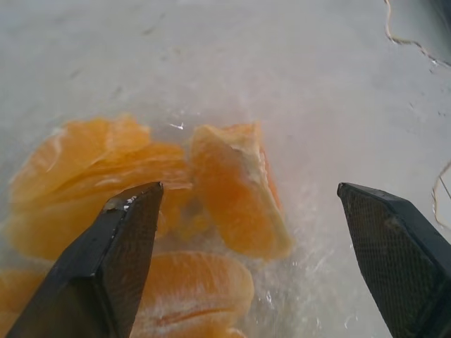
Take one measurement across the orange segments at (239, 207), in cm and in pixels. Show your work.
True size ≈ 5.5 cm
Edge pixels: (216, 127), (254, 257)
Apparent size = √((254 - 216)² + (257 - 127)²) = 135 px
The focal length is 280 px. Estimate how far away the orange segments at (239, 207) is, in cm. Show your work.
Depth = focal length · true size / apparent size = 280 · 5.5 / 135 = 11.4 cm
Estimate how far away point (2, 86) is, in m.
0.119
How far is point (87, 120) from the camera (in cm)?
12.6
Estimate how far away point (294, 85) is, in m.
0.171
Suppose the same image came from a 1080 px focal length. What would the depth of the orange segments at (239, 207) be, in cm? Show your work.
Depth = focal length · true size / apparent size = 1080 · 5.5 / 135 = 44.0 cm
